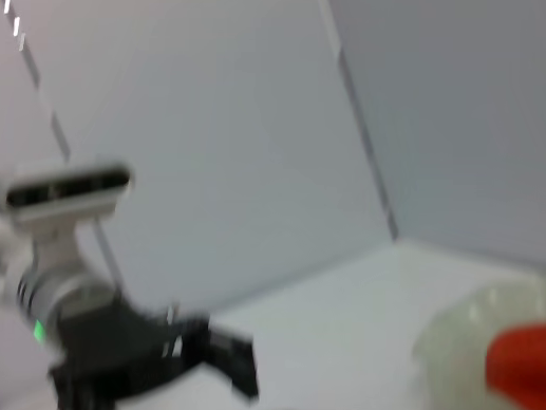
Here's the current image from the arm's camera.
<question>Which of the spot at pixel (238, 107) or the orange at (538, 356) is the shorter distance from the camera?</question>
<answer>the orange at (538, 356)</answer>
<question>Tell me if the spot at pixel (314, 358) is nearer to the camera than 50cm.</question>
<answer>nope</answer>
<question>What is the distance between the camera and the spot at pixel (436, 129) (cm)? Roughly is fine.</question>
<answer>77cm</answer>
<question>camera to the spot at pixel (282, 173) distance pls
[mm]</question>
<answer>909mm</answer>
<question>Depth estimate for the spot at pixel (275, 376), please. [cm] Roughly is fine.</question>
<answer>63cm</answer>
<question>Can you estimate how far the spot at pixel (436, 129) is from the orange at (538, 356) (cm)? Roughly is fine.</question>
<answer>40cm</answer>
